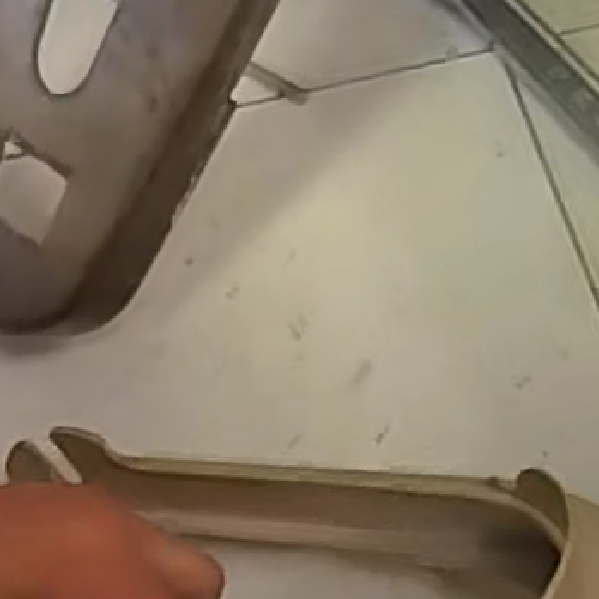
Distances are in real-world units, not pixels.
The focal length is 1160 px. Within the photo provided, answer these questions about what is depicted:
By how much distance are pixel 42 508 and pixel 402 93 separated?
0.27 m

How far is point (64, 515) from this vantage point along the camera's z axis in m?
0.33

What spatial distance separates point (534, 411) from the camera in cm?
45.1

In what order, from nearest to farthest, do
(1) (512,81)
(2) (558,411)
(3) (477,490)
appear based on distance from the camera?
1. (3) (477,490)
2. (2) (558,411)
3. (1) (512,81)

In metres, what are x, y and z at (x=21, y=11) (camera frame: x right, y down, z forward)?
(-0.103, -0.107, 0.426)

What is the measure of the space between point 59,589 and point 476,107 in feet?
0.95

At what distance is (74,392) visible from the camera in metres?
0.47

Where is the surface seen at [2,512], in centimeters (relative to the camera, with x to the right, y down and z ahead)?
(-8.2, 5.9, 32.5)

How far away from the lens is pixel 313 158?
503mm

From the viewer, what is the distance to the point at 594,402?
1.472 ft

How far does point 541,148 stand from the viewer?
0.50 m

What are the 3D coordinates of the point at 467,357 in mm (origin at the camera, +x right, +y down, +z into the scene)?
(67, 23, 461)

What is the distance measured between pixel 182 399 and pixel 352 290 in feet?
0.27

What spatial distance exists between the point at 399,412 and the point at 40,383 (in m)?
0.14

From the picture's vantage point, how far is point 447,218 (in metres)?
0.49

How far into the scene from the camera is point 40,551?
0.32 m

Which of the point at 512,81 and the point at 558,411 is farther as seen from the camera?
the point at 512,81

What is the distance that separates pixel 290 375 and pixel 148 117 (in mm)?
121

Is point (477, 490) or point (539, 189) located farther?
point (539, 189)

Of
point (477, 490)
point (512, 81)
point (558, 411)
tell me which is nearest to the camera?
point (477, 490)

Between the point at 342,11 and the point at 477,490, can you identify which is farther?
the point at 342,11

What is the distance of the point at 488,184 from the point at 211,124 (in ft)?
0.47

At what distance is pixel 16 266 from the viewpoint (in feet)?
1.44
